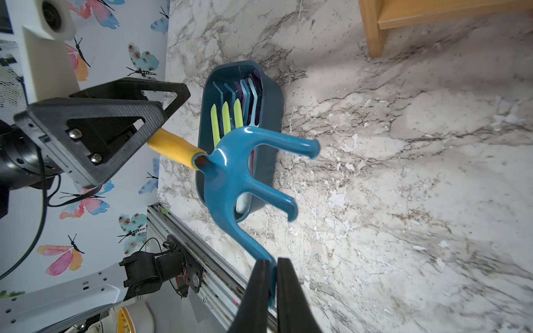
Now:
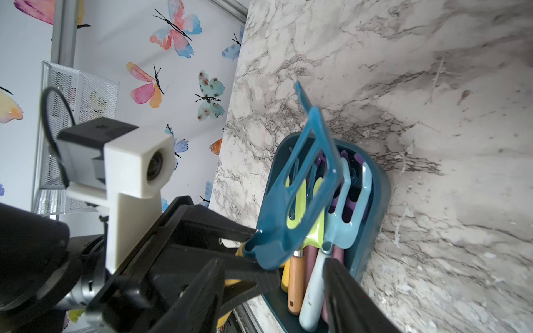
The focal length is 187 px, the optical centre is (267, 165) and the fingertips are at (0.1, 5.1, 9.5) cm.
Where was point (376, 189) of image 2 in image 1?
[265, 90]
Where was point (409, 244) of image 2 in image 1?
[297, 129]
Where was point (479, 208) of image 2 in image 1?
[324, 89]
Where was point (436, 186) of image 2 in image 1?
[305, 85]
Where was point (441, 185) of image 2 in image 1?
[308, 83]
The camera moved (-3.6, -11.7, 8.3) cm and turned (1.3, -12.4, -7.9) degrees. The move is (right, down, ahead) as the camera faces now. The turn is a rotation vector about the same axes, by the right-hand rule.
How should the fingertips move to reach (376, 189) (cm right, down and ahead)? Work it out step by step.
Match in image 1: (265, 90)
Lens distortion: small, but non-square pixels can throw off triangulation
Depth ≈ 17.5 cm
Right of the camera = (x - centre x) * depth / focal length = (376 - 267) * 17.5 / 187 = 10.2 cm
Down from the camera = (y - centre y) * depth / focal length = (189 - 165) * 17.5 / 187 = 2.2 cm
Offset = (right, down, depth) - fingertips = (10.2, 2.2, 17.5) - (0.1, 5.1, 9.5) = (10.1, -2.9, 8.0) cm
Between the fingers? no
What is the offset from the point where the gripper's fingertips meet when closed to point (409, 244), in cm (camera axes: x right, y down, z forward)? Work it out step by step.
Match in image 1: (297, 129)
Lens distortion: small, but non-square pixels can throw off triangulation
Depth ≈ 20.5 cm
Right of the camera ≈ 15.6 cm
Down from the camera ≈ 8.1 cm
Offset = (right, down, depth) - fingertips = (15.6, 8.1, 20.5) - (0.1, 5.1, 9.5) = (15.5, 3.0, 11.0) cm
Between the fingers? no
